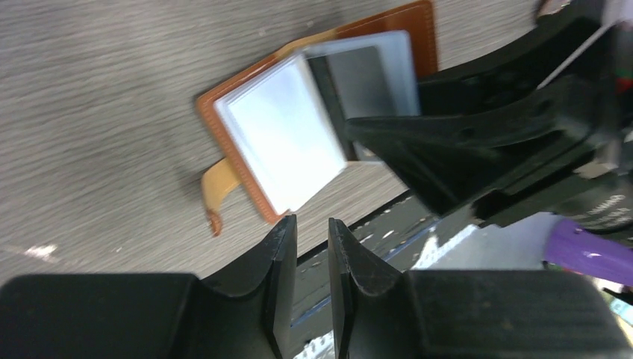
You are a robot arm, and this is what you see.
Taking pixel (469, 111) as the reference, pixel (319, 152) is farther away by 5.2 cm.
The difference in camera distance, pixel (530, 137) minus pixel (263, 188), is -9.8 cm.
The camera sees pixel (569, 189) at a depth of 12.7 cm.
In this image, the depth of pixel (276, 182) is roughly 22.0 cm.
